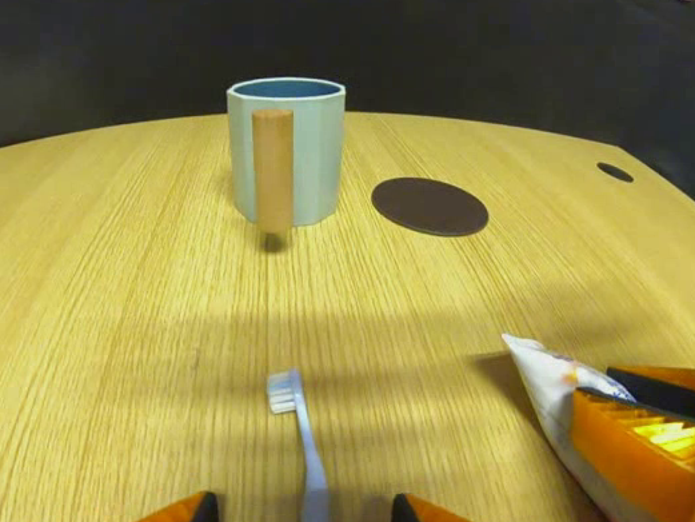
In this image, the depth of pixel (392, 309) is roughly 0.276 metres.
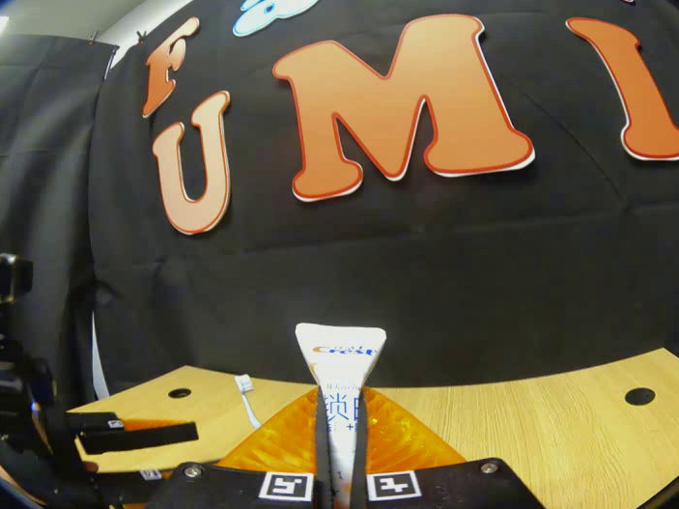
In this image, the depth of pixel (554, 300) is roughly 0.351 metres.
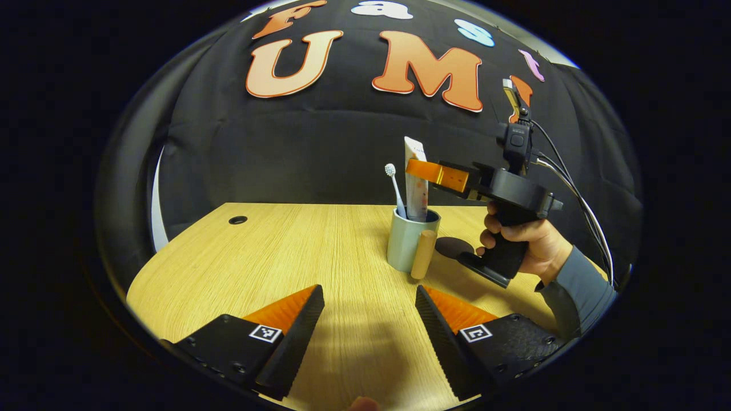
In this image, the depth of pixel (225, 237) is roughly 0.352 metres.
